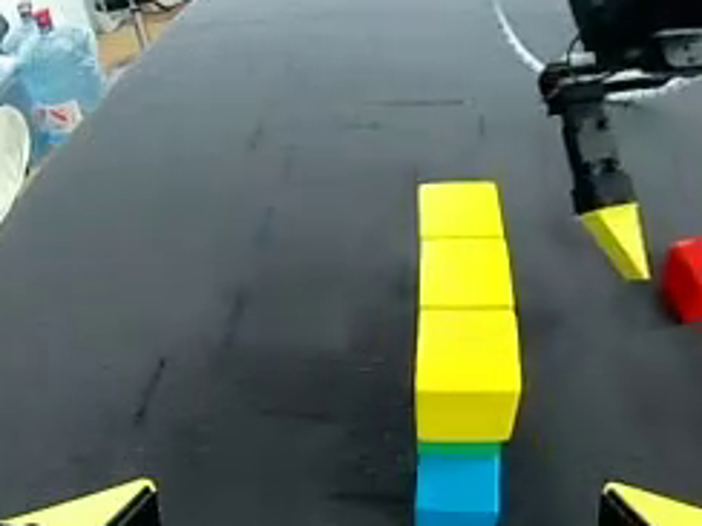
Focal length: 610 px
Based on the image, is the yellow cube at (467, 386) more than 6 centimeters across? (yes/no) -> no
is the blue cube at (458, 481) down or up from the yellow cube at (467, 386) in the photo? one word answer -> down
